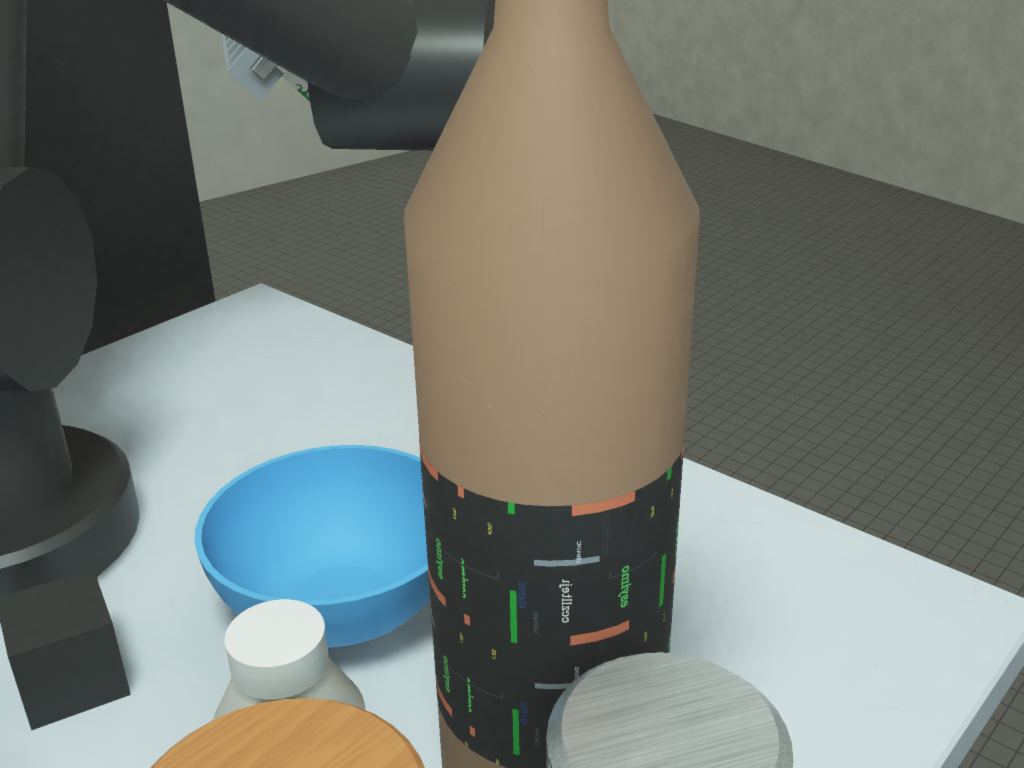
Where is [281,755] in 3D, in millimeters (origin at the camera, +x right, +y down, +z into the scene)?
(-56, 90, 270)

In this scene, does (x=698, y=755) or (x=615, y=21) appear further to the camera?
(x=615, y=21)

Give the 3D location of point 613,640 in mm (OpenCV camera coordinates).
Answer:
(33, 84, 363)

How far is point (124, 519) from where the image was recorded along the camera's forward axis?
1.835 feet

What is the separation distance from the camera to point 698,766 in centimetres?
28.7

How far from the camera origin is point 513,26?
29.4cm

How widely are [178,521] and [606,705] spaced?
34.9 centimetres

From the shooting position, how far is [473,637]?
0.37m

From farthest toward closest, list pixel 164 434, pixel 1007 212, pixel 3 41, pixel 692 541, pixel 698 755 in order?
pixel 1007 212 > pixel 164 434 > pixel 692 541 > pixel 3 41 > pixel 698 755

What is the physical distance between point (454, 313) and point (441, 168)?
41 mm

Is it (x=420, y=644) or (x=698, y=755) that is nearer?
(x=698, y=755)

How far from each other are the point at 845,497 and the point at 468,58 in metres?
1.57

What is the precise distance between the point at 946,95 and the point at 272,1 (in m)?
3.07

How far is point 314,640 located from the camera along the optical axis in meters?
0.33

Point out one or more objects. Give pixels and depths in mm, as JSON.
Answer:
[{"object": "bowl", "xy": [323, 538], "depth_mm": 556}]

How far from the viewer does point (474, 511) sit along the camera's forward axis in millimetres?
342

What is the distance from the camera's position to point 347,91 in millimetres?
669

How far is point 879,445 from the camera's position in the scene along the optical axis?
7.164 feet
